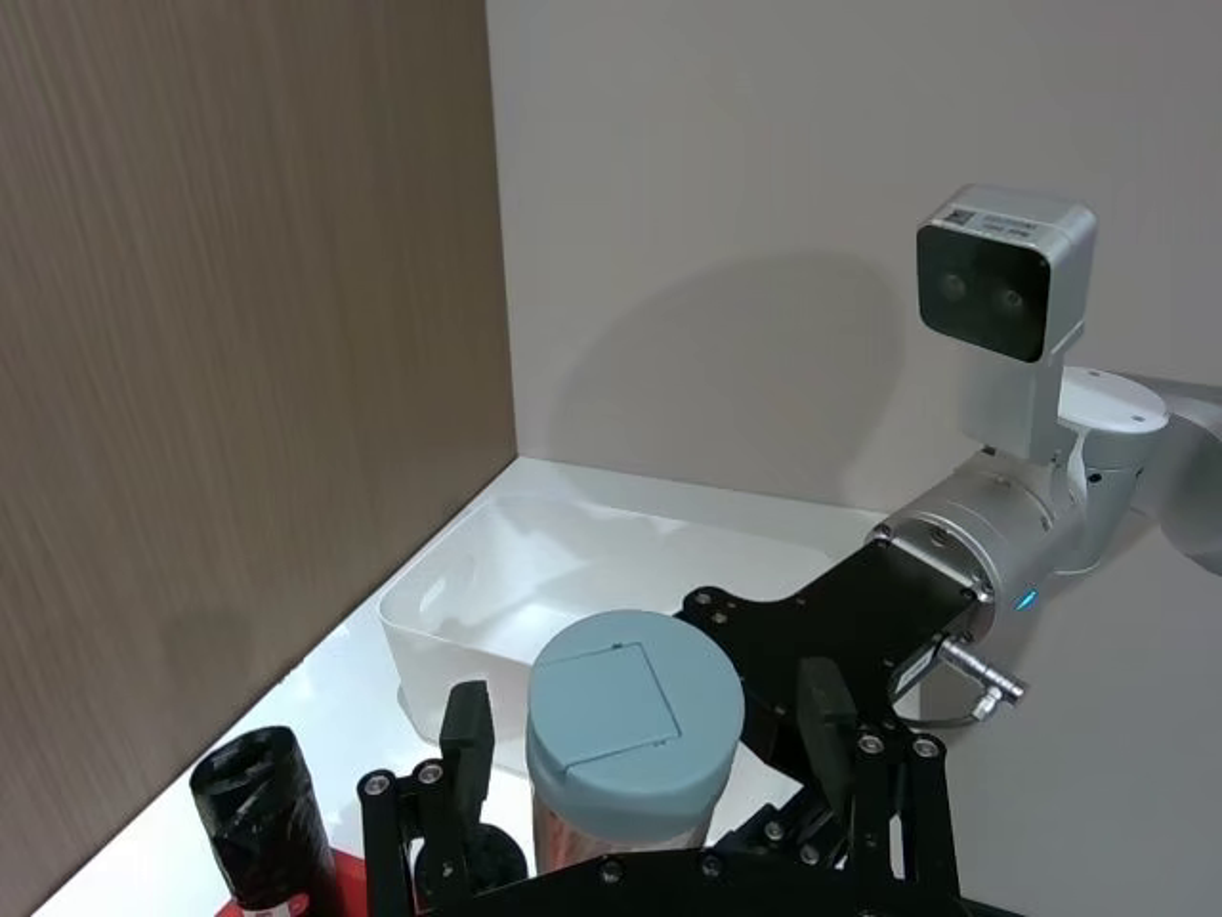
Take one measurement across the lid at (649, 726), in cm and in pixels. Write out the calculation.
Physical size ~ 4.7 cm
Opposite edges: (527, 726), (741, 726)
Size in the image = 741 - 527 = 214 px
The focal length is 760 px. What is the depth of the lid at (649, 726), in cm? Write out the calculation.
Depth = focal length * physical size / size in the image = 760 * 4.7 / 214 = 16.7 cm
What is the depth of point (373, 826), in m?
0.150
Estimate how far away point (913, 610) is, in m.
0.259
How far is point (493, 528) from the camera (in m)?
0.655
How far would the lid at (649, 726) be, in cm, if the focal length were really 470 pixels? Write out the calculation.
Depth = focal length * physical size / size in the image = 470 * 4.7 / 214 = 10.3 cm
